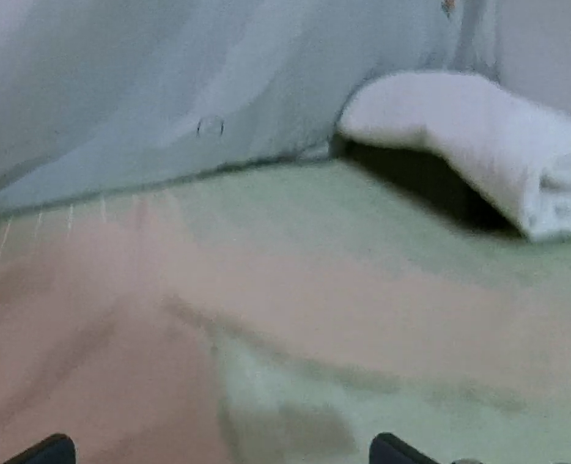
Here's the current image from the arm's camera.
**Question:** Let me know how far beyond the spot at pixel (140, 452) the spot at pixel (75, 117) sits along the viewing direction. (in inches) Tell me briefly.
**Answer:** 10.4 in, approximately.

**Question:** Tell me: the spot at pixel (70, 40) or the spot at pixel (542, 173), which is nearer the camera? Answer in a sentence.
**Answer:** The nearer one is the spot at pixel (542, 173).

**Question:** The spot at pixel (507, 220) or the spot at pixel (254, 165), farther from camera? Tell me briefly.
**Answer:** Farther: the spot at pixel (254, 165)

**Question:** depth from camera for the spot at pixel (366, 208)
(in inches) Tell me briefly.
**Answer:** Roughly 19.1 in.

**Question:** How far off is the spot at pixel (507, 220) from the spot at pixel (75, 117) (inches)? Tell me briefly.
**Answer:** Around 18.7 in, point to point.

